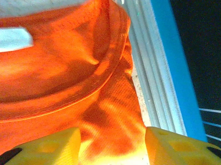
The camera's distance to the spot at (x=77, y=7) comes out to 116 mm.
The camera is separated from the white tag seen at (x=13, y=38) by 99 mm.
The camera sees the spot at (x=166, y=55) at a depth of 185 mm.
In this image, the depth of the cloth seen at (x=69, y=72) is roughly 116 mm.
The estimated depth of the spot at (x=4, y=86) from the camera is 101 mm.
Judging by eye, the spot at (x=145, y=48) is 171 mm from the camera.
